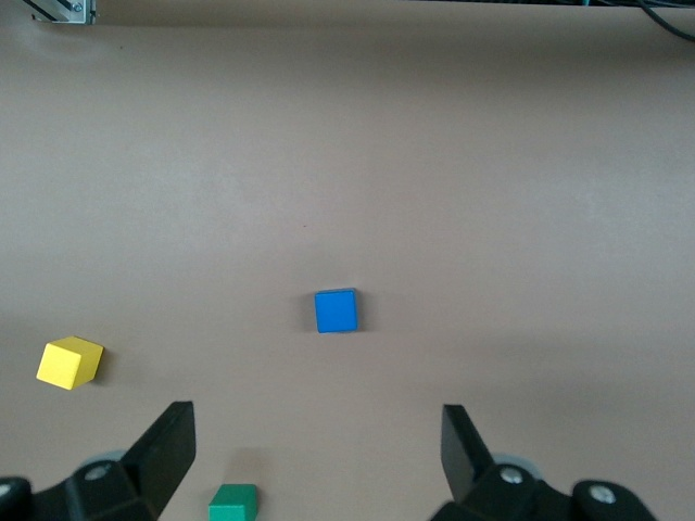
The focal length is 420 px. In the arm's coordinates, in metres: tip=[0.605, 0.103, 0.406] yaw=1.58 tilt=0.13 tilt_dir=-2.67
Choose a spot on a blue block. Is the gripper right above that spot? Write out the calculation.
Blue block: at (335, 310)
Where the gripper would land: (356, 309)
Gap right in the image ≈ -0.027 m
Gap up in the image ≈ -0.001 m
Image right, in the arm's axes = (cos(yaw), sin(yaw)) = (cos(1.58), sin(1.58)) = (-0.009, 1.000)
Image up, in the arm's axes = (-sin(yaw), cos(yaw)) = (-1.000, -0.009)
Move = gap right × image right + gap up × image up = -0.027 × (-0.009, 1.000) + (-0.001) × (-1.000, -0.009) = (0.001, -0.027) m
Goal = tip + move = (0.605, 0.103) + (0.001, -0.027) = (0.606, 0.076) m
Length of the move = √(0.001² + (-0.027)²) = 0.027 m
Lined up (within 0.02 m)? 0.027 ≥ 0.02, so no
